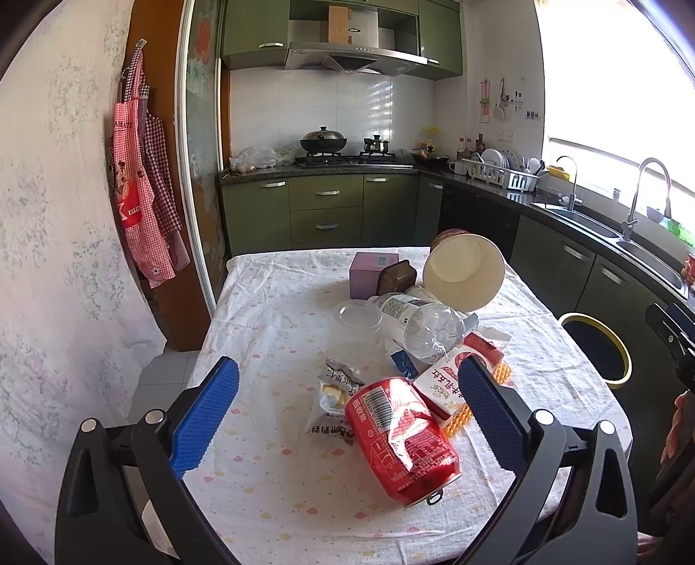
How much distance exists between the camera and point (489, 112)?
146.0 centimetres

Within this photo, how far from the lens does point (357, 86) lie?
1703 mm

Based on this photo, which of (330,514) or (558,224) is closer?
(330,514)

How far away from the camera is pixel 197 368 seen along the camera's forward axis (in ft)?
0.987

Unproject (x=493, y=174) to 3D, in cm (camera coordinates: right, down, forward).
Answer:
(85.0, -62.8, 130.6)

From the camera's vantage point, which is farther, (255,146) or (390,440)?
(255,146)

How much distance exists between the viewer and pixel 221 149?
4.708 feet

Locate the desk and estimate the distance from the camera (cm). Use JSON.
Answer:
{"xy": [268, 304], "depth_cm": 43.0}

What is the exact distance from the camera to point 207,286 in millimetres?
1047

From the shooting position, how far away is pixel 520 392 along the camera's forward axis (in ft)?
0.881

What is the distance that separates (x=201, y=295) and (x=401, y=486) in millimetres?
1154

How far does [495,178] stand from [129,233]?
181.5 cm

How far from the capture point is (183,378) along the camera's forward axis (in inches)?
42.07

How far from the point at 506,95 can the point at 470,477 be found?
2.070 metres

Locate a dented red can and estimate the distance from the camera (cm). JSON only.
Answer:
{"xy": [402, 440], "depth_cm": 17.3}

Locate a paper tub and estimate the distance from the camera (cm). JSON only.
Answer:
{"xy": [465, 272], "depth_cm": 41.9}

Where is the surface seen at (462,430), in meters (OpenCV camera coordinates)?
(0.122, 0.156, 0.234)

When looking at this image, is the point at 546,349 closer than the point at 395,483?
No

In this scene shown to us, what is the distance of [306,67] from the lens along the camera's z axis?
1522 millimetres

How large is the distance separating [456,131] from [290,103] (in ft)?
4.265
